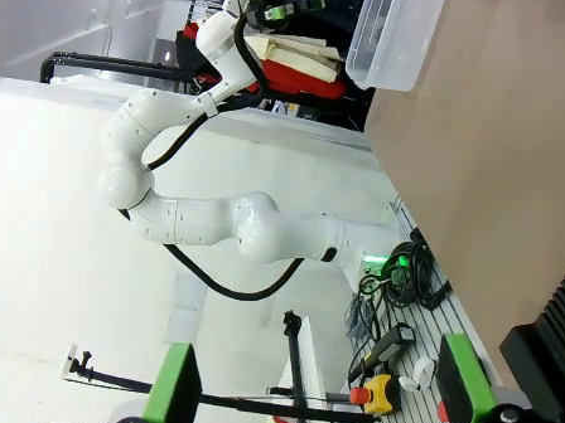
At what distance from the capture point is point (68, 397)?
2.64 metres

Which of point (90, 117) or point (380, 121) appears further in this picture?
point (90, 117)

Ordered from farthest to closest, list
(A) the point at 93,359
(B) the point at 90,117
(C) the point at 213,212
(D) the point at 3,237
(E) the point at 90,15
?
(E) the point at 90,15, (A) the point at 93,359, (D) the point at 3,237, (B) the point at 90,117, (C) the point at 213,212

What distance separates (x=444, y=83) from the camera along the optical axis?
70.7 centimetres

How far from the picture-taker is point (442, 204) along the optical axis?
652mm

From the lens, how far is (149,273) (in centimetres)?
238.0

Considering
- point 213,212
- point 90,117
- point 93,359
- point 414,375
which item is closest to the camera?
point 414,375

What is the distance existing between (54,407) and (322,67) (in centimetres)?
261.2

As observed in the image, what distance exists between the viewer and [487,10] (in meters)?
0.60

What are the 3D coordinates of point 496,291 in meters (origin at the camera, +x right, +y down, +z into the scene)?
(0.245, 0.092, 0.478)

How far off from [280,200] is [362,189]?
0.40 meters

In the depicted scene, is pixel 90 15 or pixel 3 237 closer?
pixel 3 237

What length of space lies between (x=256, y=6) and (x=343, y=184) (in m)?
1.35

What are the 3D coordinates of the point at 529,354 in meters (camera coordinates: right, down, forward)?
(0.219, 0.128, 0.351)

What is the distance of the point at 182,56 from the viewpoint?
6.979ft

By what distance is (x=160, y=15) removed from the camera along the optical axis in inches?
228.59

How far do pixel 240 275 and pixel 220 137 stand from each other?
0.73 meters

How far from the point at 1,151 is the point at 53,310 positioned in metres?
1.04

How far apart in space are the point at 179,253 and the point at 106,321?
1.76 meters

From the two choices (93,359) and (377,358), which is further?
(93,359)

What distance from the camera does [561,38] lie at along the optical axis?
0.42 m

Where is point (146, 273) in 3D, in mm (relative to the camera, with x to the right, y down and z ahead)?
(-736, 334, 2380)

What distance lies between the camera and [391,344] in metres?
0.93
